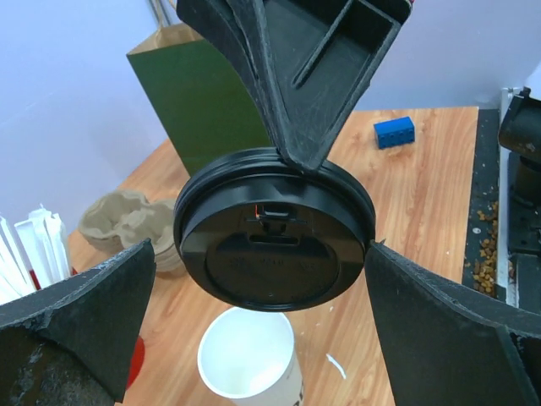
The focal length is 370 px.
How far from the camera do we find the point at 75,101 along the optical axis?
737 millimetres

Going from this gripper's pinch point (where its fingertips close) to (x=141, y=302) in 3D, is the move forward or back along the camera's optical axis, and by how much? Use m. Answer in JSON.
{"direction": "back", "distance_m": 0.018}

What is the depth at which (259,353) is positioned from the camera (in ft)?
1.158

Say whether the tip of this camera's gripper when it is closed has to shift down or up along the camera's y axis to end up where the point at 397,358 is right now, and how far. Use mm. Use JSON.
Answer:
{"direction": "down", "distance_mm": 30}

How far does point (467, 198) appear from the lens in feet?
1.723

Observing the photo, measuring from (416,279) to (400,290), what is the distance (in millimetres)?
11

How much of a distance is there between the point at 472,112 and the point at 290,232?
672 mm

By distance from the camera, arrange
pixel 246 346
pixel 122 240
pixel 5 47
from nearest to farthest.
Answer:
1. pixel 246 346
2. pixel 122 240
3. pixel 5 47

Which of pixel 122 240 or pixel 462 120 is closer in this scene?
pixel 122 240

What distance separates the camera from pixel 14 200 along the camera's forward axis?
648 mm

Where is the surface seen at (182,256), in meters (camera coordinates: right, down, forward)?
(-0.038, 0.023, 0.157)

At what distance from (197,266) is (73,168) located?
69.7 centimetres

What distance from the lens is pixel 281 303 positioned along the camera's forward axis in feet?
0.597

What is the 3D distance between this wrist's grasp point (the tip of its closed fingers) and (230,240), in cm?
1.3

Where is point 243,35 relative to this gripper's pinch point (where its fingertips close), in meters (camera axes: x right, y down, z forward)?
(-0.007, -0.092, 0.011)

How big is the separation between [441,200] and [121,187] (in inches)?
25.90

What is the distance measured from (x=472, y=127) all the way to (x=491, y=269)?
0.999 feet

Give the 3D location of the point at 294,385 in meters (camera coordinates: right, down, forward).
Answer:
(0.022, 0.166, 0.330)

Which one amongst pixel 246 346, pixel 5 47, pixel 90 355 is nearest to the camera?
pixel 90 355

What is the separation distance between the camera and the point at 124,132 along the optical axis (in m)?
0.845

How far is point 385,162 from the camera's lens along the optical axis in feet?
2.087

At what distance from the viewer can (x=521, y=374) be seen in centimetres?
6.2

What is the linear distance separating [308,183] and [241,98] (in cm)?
47.9

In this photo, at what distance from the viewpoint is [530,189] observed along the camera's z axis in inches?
18.23

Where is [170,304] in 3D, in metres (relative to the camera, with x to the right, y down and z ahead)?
(-0.145, 0.146, 0.522)

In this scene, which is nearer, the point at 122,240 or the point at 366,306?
the point at 366,306
